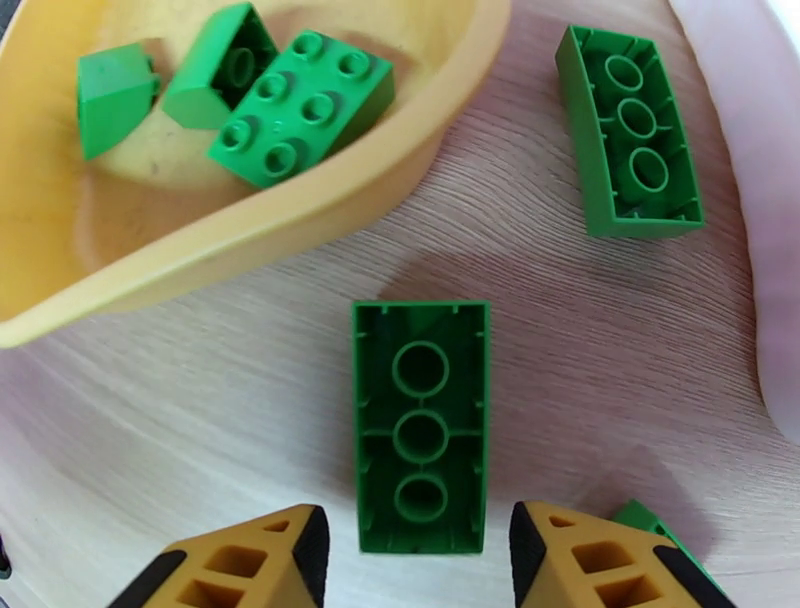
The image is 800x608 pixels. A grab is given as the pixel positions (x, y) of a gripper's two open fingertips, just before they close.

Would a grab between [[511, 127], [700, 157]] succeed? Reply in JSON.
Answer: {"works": true}

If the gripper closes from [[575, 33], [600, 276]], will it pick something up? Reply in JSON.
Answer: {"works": true}

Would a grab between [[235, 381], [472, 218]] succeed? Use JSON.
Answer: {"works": false, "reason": "slips"}

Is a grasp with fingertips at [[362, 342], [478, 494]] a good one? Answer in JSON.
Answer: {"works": false, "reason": "too_narrow"}

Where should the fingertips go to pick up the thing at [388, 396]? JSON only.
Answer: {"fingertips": [[324, 420], [520, 421]]}

